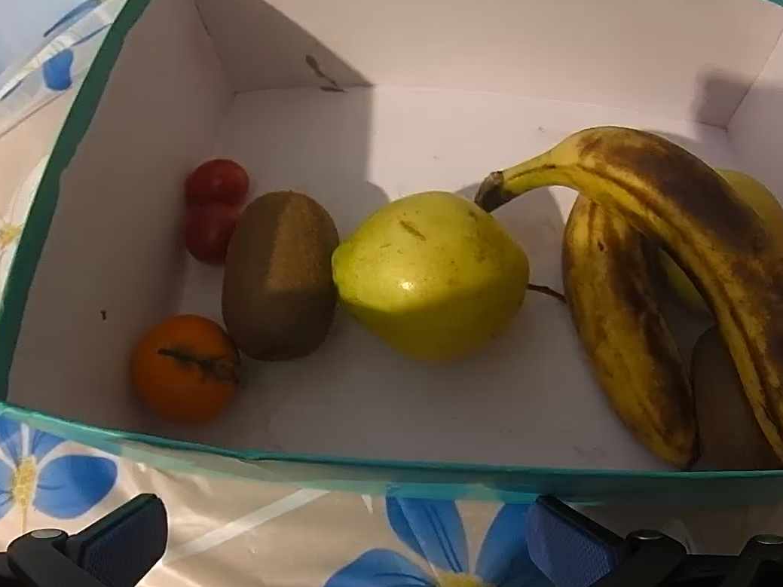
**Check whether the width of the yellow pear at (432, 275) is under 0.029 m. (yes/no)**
No.

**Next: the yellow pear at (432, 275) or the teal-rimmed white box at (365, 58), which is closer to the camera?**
yellow pear

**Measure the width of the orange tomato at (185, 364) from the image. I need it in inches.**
1.6

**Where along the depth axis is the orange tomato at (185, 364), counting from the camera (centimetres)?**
19.6

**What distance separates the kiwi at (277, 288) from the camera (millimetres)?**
200

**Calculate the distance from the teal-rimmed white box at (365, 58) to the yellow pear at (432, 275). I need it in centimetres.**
14.6

